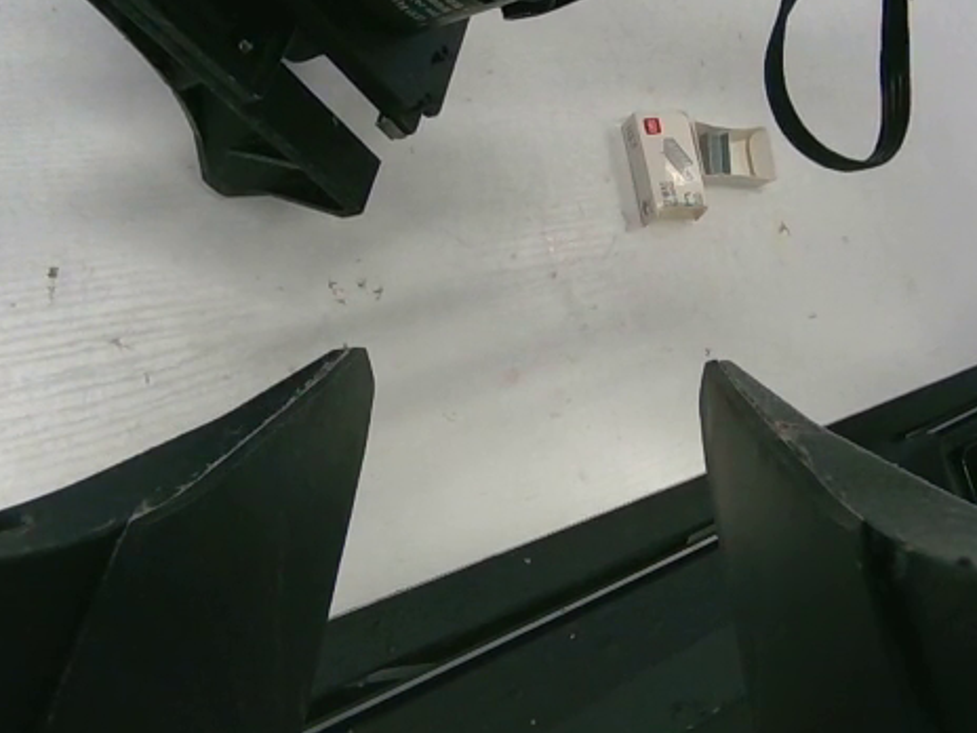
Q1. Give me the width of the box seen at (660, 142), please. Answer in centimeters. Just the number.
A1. 3.3

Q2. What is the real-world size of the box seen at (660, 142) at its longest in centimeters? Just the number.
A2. 5.3

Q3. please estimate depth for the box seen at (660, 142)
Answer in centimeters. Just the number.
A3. 40.4

